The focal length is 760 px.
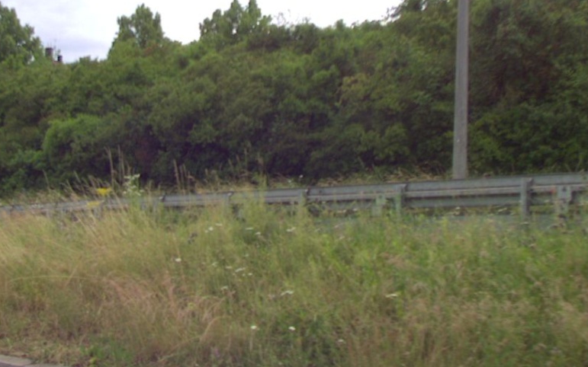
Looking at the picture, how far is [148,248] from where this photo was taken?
7.77 m

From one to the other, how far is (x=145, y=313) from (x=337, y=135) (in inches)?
758

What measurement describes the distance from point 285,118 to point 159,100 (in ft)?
20.0

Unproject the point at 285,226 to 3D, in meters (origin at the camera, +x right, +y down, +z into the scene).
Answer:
(-0.12, 0.51, 9.39)

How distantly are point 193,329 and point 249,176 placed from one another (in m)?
20.7

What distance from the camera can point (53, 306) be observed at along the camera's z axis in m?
8.16

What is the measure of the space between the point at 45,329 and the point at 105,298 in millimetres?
1004

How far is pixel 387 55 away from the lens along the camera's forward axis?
2649 cm

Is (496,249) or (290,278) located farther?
(290,278)

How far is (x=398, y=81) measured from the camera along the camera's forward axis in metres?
25.7

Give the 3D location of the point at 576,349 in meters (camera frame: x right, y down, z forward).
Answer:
(1.73, 1.02, 5.10)

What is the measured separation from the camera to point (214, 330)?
6723 millimetres

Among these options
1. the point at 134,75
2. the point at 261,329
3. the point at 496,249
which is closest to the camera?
the point at 261,329

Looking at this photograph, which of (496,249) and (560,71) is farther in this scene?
(560,71)

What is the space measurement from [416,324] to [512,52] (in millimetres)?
18048

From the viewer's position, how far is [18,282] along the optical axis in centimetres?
871

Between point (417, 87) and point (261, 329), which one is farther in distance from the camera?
point (417, 87)

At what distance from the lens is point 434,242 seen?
717cm

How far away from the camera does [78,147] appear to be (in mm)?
30791

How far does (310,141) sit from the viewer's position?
85.8 ft

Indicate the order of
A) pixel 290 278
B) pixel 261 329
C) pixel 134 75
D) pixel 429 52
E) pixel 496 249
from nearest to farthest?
pixel 261 329, pixel 496 249, pixel 290 278, pixel 429 52, pixel 134 75

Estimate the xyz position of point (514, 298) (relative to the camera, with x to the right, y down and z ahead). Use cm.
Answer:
(162, 85, 606)

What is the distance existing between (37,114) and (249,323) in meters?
31.4
